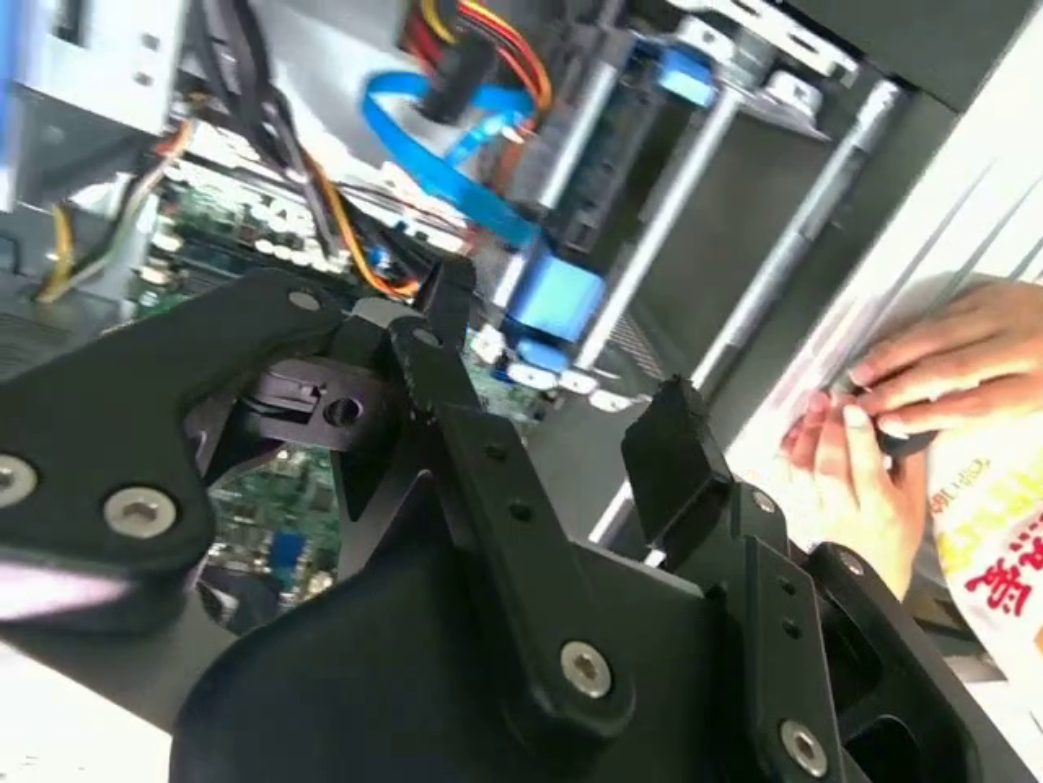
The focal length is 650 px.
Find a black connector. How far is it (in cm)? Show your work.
Pixel: (468, 61)
Opposite edges: (438, 122), (480, 38)
Span in pixels = √((480 - 438)² + (122 - 38)²) = 94 px
True span ≈ 2.3 cm
Distance from the camera = focal length · true span / span in pixels = 650 · 2.3 / 94 = 15.9 cm
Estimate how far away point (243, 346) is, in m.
0.087
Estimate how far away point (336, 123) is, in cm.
33.3
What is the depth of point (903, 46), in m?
0.187
